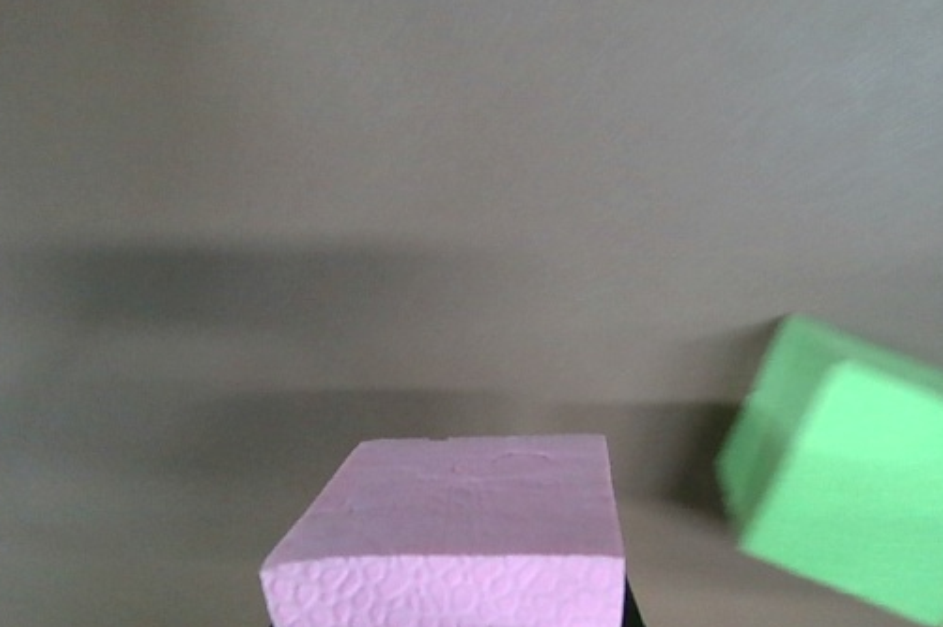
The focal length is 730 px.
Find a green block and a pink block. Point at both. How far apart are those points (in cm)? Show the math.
Green block: at (878, 477), depth ≈ 19.3 cm
Pink block: at (444, 590), depth ≈ 11.4 cm
Gap in the image plane ≈ 10.8 cm
Depth gap = 19.3 − 11.4 = 7.9 cm
Total distance = √(gap in the image plane² + depth gap²) = √(10.8² + 7.9²) = 13.4 cm
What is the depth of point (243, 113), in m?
0.25
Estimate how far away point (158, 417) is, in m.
0.28
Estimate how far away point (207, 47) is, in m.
0.25
